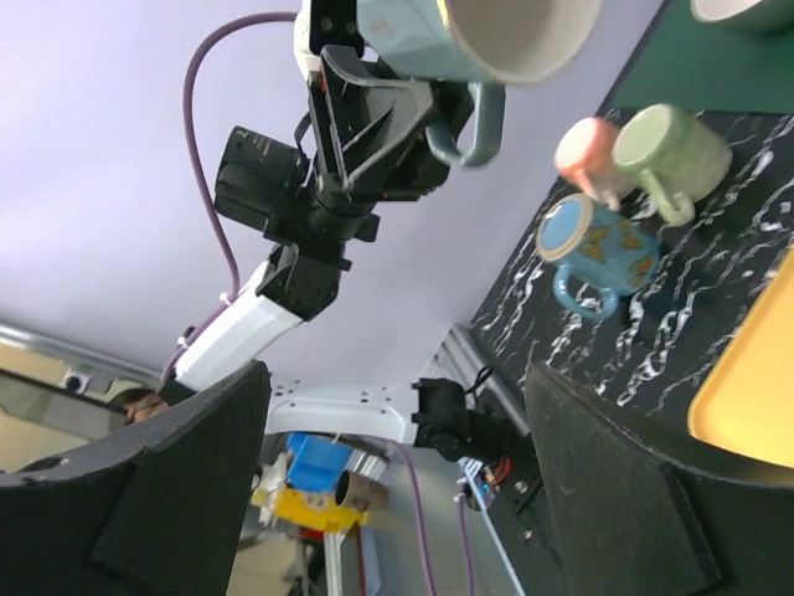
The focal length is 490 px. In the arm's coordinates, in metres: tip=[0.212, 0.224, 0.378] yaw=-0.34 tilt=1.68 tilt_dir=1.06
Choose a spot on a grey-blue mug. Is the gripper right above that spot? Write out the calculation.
Grey-blue mug: at (494, 44)
Where the gripper would land: right of the image
Offset right in the image ≈ 0.080 m (measured parallel to the ground, though from here the point appears left of the landing spot)
Offset up in the image ≈ 0.119 m
Image right, in the arm's axes = (cos(yaw), sin(yaw)) = (cos(-0.34), sin(-0.34)) = (0.943, -0.333)
Image up, in the arm's axes = (-sin(yaw), cos(yaw)) = (0.333, 0.943)
Move = offset right × image right + offset up × image up = 0.080 × (0.943, -0.333) + 0.119 × (0.333, 0.943) = (0.115, 0.086) m
Goal = tip + move = (0.212, 0.224) + (0.115, 0.086) = (0.327, 0.310) m
Length of the move = √(0.115² + 0.086²) = 0.144 m
Lined up (within 0.02 m)? 0.144 ≥ 0.02, so no
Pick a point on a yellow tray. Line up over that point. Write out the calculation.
Yellow tray: at (742, 406)
Where the gripper would land: right of the image
Offset right in the image ≈ -0.029 m
Offset up in the image ≈ 0.159 m
Image right, in the arm's axes = (cos(yaw), sin(yaw)) = (cos(-0.34), sin(-0.34)) = (0.943, -0.333)
Image up, in the arm's axes = (-sin(yaw), cos(yaw)) = (0.333, 0.943)
Move = offset right × image right + offset up × image up = -0.029 × (0.943, -0.333) + 0.159 × (0.333, 0.943) = (0.026, 0.160) m
Goal = tip + move = (0.212, 0.224) + (0.026, 0.160) = (0.238, 0.384) m
Length of the move = √(0.026² + 0.160²) = 0.162 m
Lined up before the move (within 0.02 m)? 0.162 ≥ 0.02, so no
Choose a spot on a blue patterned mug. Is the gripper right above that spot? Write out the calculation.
Blue patterned mug: at (588, 241)
Where the gripper would land: right of the image
Offset right in the image ≈ -0.031 m
Offset up in the image ≈ 0.341 m
Image right, in the arm's axes = (cos(yaw), sin(yaw)) = (cos(-0.34), sin(-0.34)) = (0.943, -0.333)
Image up, in the arm's axes = (-sin(yaw), cos(yaw)) = (0.333, 0.943)
Move = offset right × image right + offset up × image up = -0.031 × (0.943, -0.333) + 0.341 × (0.333, 0.943) = (0.084, 0.332) m
Goal = tip + move = (0.212, 0.224) + (0.084, 0.332) = (0.296, 0.556) m
Length of the move = √(0.084² + 0.332²) = 0.342 m
Lined up (within 0.02 m)? 0.342 ≥ 0.02, so no
